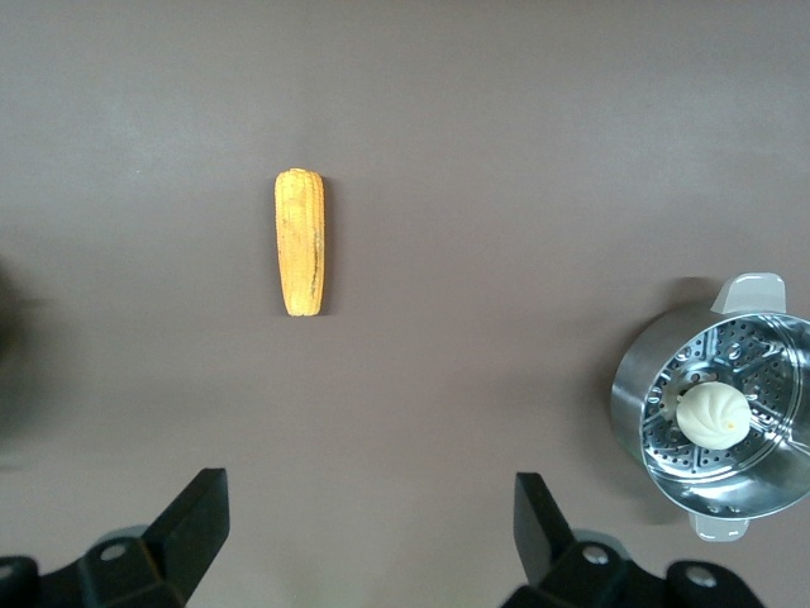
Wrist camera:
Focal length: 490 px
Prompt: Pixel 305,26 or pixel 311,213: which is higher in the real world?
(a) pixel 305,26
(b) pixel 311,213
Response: (b) pixel 311,213

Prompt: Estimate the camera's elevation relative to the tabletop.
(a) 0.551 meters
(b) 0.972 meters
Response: (a) 0.551 meters

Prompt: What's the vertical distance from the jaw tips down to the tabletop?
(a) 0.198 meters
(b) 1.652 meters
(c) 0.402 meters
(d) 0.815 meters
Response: (c) 0.402 meters

